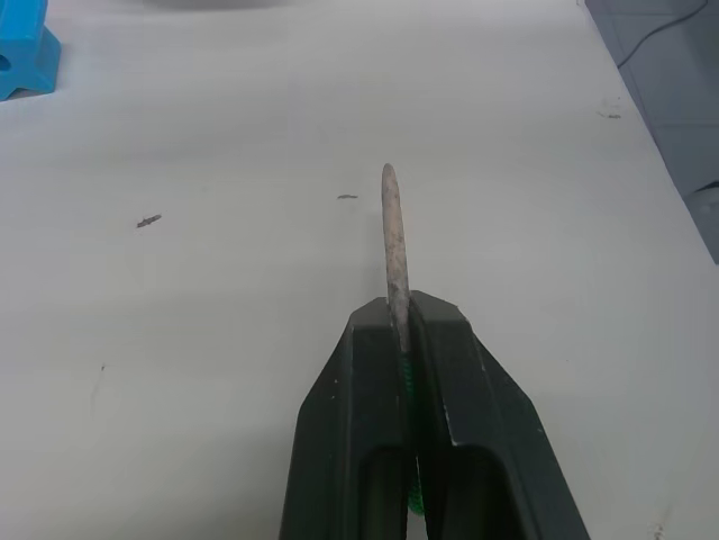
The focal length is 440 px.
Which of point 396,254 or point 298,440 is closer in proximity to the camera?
point 298,440

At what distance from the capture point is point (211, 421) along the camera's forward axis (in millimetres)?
104

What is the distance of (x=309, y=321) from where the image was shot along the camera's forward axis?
0.115 metres

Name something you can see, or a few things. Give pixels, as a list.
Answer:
- lace (393, 253)

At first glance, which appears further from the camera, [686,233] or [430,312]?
[686,233]

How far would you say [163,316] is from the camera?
0.386 feet

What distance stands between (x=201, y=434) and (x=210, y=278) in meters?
0.041

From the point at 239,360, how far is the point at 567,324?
0.275ft

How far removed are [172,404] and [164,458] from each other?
0.012 metres

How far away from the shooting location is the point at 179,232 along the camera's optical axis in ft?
0.429

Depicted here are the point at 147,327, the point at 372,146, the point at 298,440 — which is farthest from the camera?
the point at 372,146

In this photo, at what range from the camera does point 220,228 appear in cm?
13.1

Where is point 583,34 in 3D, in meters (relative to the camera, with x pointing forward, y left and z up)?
(0.172, -0.088, 0.092)

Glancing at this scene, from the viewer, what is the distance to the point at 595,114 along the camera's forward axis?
150 mm

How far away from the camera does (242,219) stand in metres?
0.132

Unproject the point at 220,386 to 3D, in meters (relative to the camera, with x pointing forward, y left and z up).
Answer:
(0.108, 0.034, -0.029)

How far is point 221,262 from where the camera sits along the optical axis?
12.5 centimetres

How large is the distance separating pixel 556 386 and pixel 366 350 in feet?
0.194
